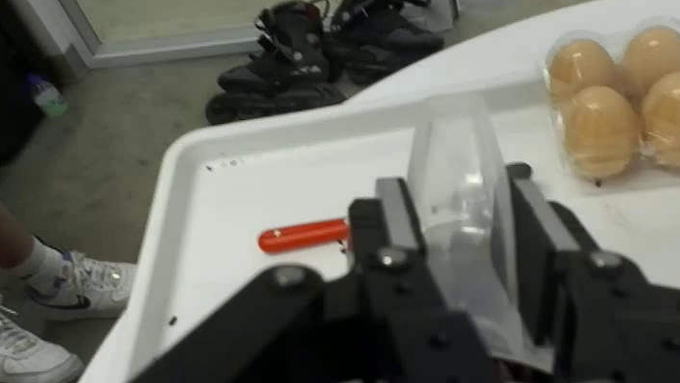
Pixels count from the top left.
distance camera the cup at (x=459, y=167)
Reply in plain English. 0.17 m or so.
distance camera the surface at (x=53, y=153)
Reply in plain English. 2.19 m or so.
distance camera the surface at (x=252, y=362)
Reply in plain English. 0.10 m or so.
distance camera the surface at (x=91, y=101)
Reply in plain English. 2.36 m or so.
